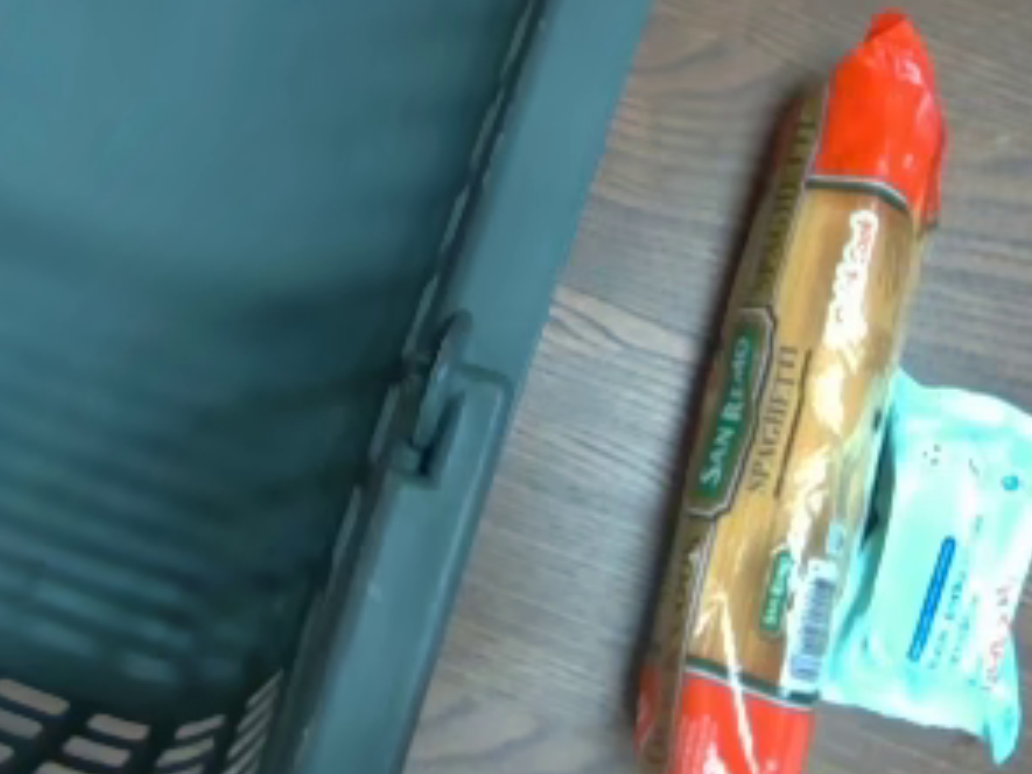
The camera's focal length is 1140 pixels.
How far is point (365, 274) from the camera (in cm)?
43.2
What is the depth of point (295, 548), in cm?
41.5
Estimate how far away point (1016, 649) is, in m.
0.445
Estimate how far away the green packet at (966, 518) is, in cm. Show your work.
Physical size ≈ 12.2 cm
Opposite edges: (912, 719), (999, 402)
Size in pixels = √((999 − 912)² + (719 − 402)²) = 329 px
Distance from the camera = focal length × physical size / size in pixels = 1140 × 12.2 / 329 = 42.3 cm
